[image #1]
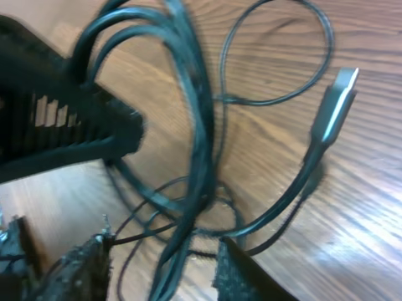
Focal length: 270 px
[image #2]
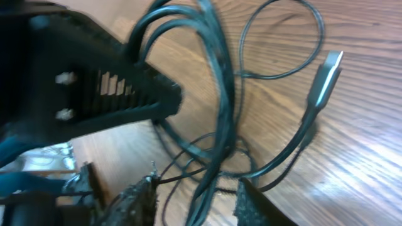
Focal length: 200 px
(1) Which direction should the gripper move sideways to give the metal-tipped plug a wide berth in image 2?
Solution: left
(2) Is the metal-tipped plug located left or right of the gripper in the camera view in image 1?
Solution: right
